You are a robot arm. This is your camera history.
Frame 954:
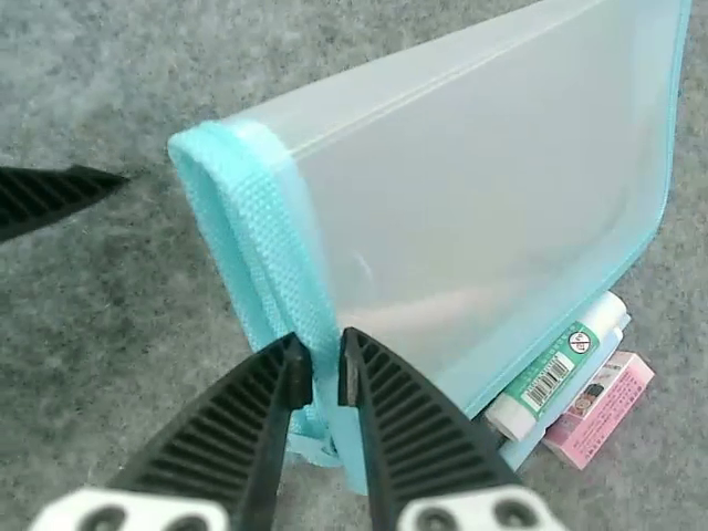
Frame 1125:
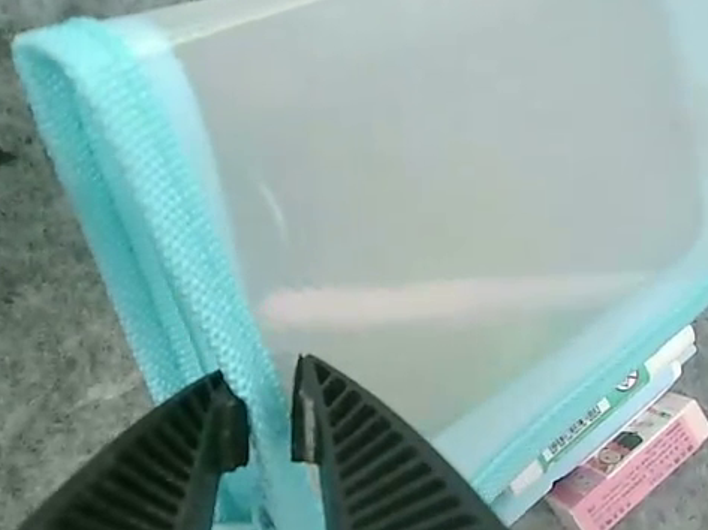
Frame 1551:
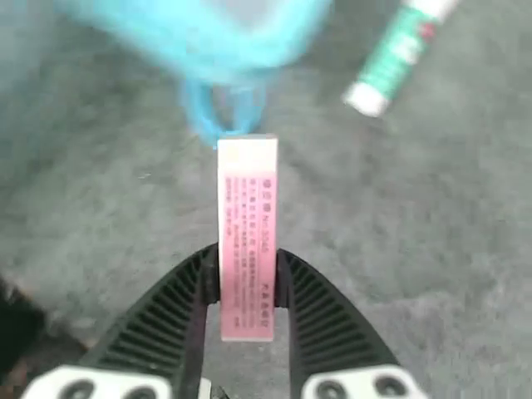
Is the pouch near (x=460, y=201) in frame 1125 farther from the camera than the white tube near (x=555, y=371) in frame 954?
No
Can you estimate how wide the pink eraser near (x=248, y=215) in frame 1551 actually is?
2 centimeters
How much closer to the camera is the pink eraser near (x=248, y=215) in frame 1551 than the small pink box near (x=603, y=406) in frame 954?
12 centimeters
